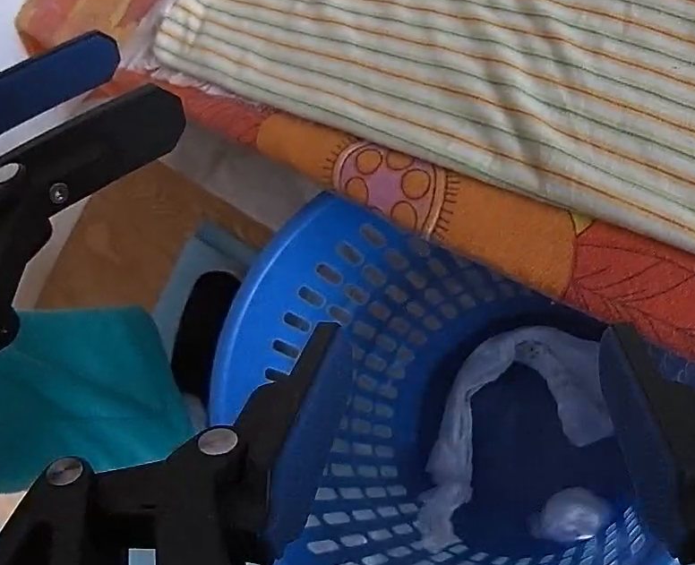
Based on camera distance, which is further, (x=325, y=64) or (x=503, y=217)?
(x=325, y=64)

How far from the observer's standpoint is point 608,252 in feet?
0.536

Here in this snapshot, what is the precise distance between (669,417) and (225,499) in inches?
2.79

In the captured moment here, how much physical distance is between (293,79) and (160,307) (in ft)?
1.675

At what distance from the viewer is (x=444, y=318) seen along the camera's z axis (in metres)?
0.432

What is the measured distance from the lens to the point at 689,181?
0.497 ft

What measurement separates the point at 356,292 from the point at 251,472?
279 millimetres

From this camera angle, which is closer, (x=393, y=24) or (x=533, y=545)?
(x=393, y=24)

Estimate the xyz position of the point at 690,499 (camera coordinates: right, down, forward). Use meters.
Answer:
(0.045, 0.032, 0.061)

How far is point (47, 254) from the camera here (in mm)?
919

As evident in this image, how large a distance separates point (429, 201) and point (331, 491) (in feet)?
0.687

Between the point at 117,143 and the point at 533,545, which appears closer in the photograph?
the point at 117,143

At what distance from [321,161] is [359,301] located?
0.483 feet

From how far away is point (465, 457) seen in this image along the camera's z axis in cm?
43.0

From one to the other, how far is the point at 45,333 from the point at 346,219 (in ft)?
1.010

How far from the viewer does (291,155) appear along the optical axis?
242 millimetres

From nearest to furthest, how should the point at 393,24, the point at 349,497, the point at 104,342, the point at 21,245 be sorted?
the point at 21,245 < the point at 393,24 < the point at 349,497 < the point at 104,342

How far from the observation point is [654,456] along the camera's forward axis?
75mm

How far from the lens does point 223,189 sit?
28.75 inches

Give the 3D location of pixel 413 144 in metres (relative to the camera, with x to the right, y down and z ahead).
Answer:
(0.025, -0.053, 0.205)

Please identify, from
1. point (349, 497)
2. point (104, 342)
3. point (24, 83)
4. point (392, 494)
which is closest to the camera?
point (24, 83)

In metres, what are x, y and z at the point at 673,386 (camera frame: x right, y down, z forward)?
(0.059, 0.022, 0.089)

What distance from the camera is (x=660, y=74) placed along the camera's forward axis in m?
0.162
